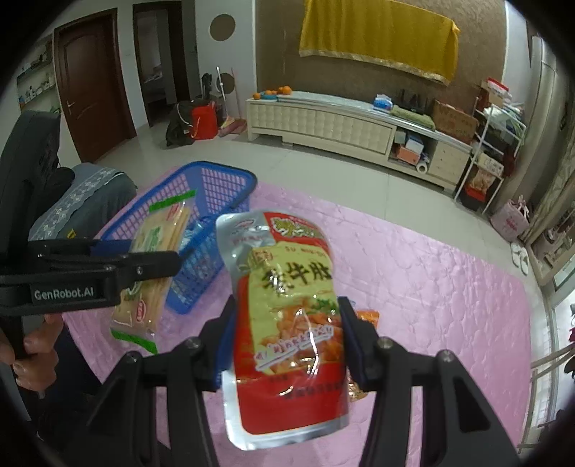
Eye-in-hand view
Question: Is the spot at column 182, row 168 or is the spot at column 173, row 408 the farther one from the camera?
Answer: the spot at column 182, row 168

Question: Quick one: the spot at column 364, row 342 nearer the lens than the spot at column 433, row 109? (Y/N)
Answer: Y

Question: How far is the spot at column 265, row 108 from where the picture was taken?
Answer: 146.1 centimetres

